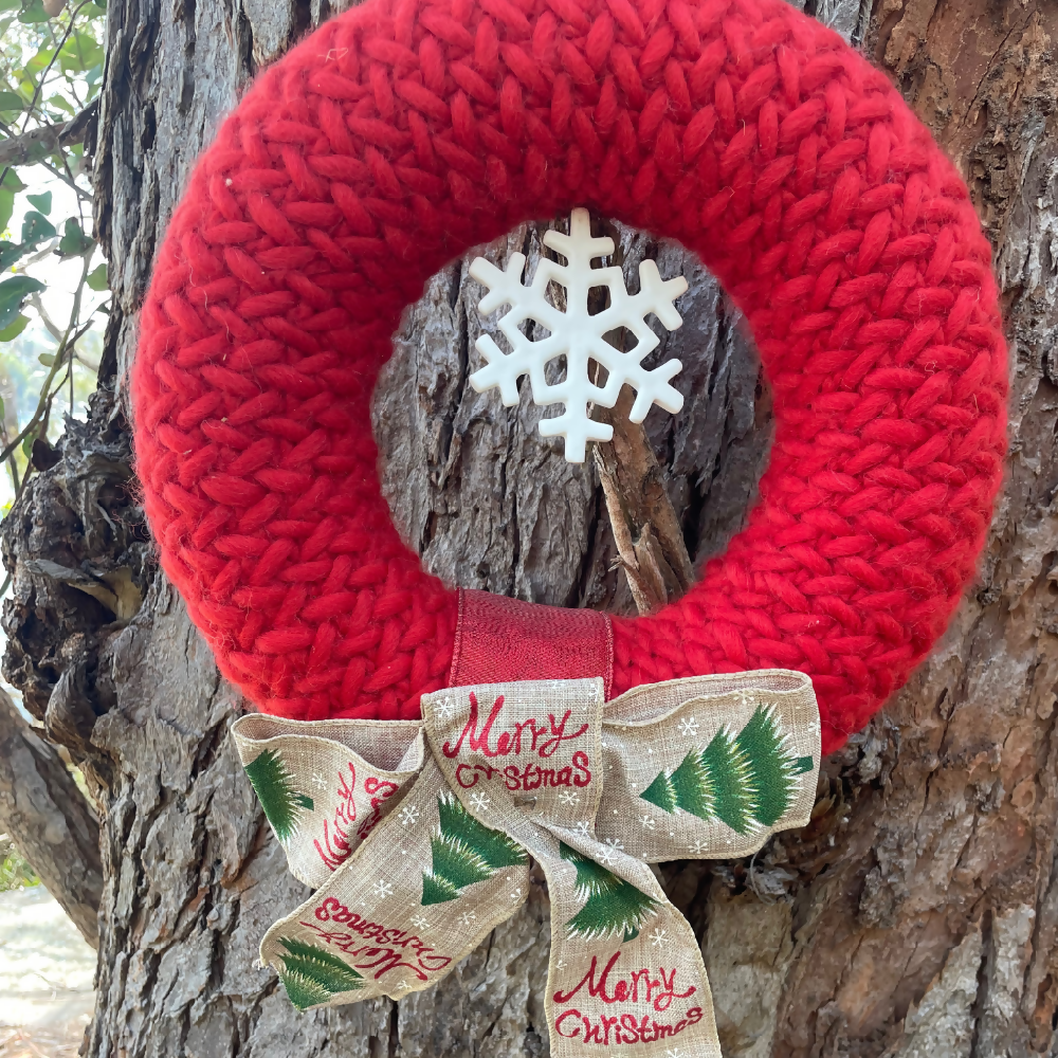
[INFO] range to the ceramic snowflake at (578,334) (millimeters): 472
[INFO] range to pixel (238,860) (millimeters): 645
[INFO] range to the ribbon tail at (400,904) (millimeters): 463
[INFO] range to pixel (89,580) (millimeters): 679
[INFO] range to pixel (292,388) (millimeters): 452
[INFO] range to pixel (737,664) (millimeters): 469
